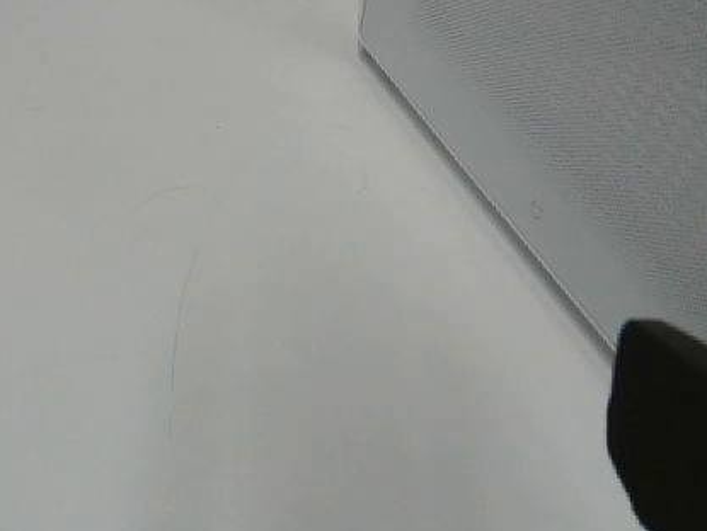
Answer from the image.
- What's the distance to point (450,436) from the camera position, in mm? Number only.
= 400
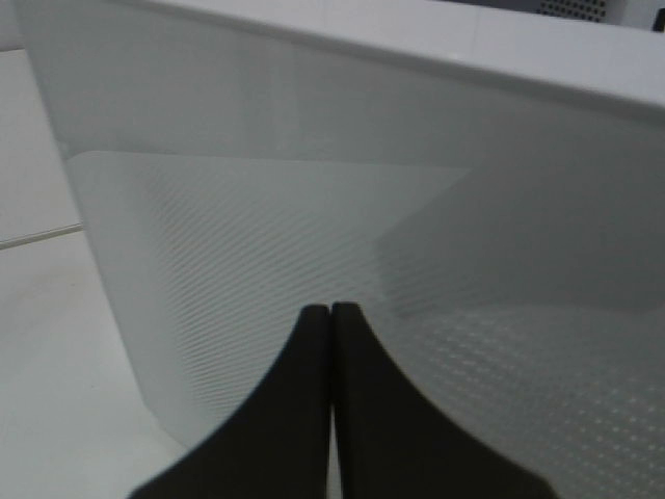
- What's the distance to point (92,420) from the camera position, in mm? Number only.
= 316
